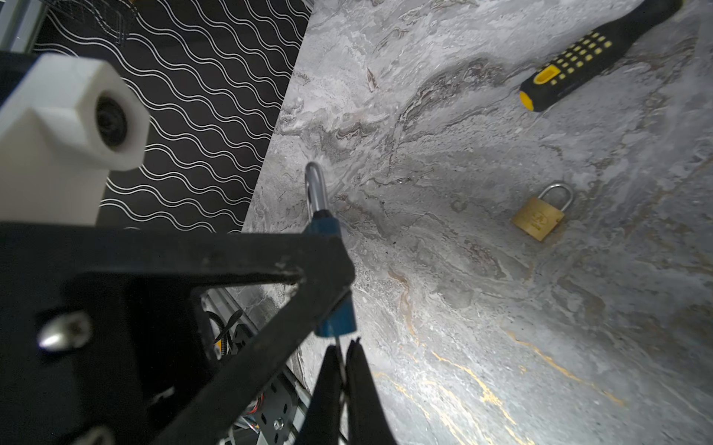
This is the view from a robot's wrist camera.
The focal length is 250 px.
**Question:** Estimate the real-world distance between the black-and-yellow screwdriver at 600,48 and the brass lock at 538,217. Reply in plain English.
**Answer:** My estimate is 11.4cm.

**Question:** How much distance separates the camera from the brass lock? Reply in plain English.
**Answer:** Estimated at 18.4cm.

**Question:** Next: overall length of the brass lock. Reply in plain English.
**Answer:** Roughly 4.4cm at its longest.

